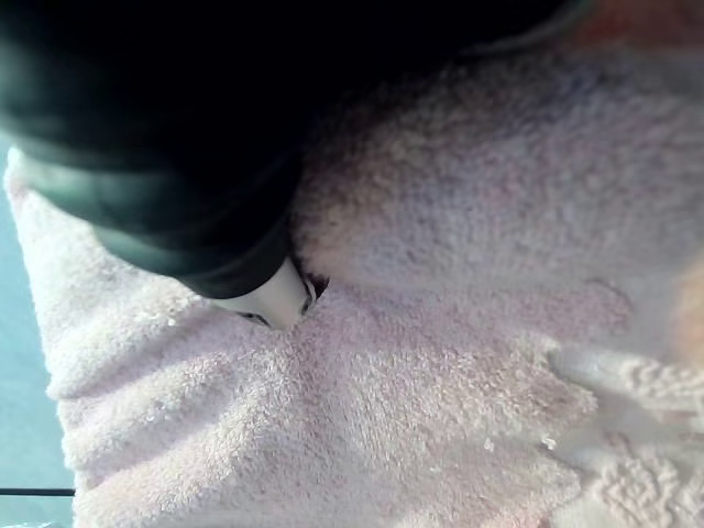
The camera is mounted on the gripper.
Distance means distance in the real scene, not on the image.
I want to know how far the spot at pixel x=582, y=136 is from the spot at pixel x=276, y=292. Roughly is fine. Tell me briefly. Best guess: 3in.
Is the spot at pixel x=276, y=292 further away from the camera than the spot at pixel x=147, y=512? no
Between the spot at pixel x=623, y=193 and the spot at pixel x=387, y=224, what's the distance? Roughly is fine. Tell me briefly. Around 2in.
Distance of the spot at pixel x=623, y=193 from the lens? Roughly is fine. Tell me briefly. The depth is 3in.
